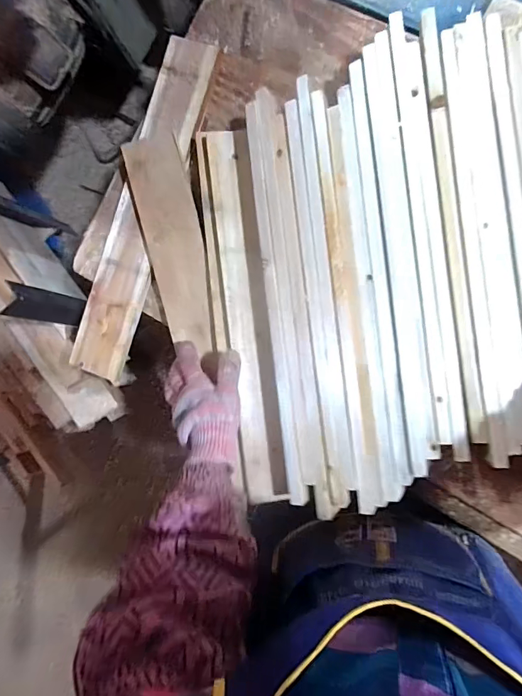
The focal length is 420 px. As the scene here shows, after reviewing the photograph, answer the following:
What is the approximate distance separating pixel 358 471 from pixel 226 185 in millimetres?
408

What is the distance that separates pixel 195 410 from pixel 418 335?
0.274 m

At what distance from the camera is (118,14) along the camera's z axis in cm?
87.8

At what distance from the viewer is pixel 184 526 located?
40.0 cm

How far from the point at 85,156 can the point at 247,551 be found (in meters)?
1.405

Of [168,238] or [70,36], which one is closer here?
[168,238]

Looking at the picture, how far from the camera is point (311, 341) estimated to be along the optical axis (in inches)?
19.93

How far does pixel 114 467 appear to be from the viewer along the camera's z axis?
1.351 m

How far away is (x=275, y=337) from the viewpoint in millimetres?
513

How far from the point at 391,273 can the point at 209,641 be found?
0.408 meters

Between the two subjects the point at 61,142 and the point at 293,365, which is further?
the point at 61,142

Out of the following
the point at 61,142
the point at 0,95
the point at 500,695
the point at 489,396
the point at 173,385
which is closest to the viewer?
the point at 500,695

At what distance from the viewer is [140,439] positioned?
4.541ft

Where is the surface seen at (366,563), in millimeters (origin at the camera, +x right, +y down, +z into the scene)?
(117, 239, 460)

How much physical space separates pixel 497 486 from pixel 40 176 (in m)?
1.582

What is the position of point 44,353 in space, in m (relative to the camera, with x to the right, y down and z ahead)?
(-0.400, 0.011, 0.782)

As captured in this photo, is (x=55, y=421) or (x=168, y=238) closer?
(x=168, y=238)

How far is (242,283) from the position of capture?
567 millimetres

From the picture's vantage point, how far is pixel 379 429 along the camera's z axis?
488 mm

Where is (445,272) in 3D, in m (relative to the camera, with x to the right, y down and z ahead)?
(0.211, -0.087, 0.478)

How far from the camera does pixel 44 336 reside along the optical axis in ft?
2.597

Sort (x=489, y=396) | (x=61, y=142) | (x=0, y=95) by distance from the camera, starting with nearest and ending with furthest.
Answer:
(x=489, y=396), (x=0, y=95), (x=61, y=142)

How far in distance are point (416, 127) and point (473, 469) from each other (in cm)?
42.7
